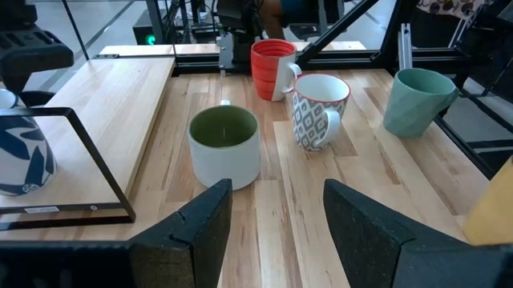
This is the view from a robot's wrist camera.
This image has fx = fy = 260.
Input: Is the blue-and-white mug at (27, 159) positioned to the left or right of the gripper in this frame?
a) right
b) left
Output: b)
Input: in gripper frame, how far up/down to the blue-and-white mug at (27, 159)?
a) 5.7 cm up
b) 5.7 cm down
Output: b)
